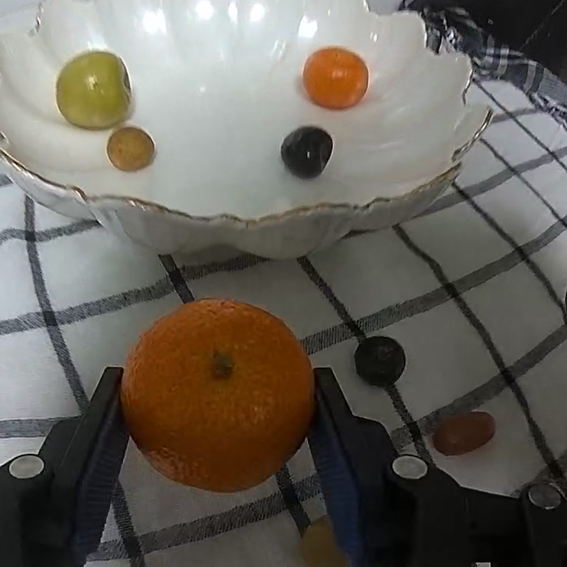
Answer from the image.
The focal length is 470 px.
**Question:** The green fruit at (92, 83) is not as close as the orange at (220, 383) to which side edge of the photo, left or right?
A: right
B: left
**Answer:** A: right

**Question:** Is it accurate to tell a viewer of this photo that the green fruit at (92, 83) sits on the left side of the orange at (220, 383)?
A: no
B: yes
**Answer:** B: yes

